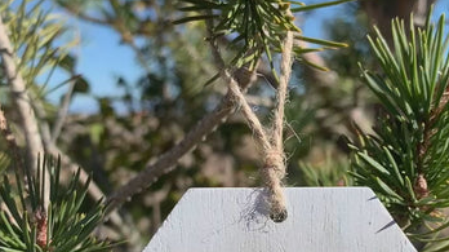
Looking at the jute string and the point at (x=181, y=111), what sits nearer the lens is the jute string.
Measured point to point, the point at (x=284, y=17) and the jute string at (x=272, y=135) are 34mm apart.
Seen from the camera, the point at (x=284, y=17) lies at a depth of 248mm.
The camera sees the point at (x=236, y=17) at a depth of 250mm.
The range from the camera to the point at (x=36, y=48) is 336mm.
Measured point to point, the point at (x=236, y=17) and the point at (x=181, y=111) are 353mm apart.
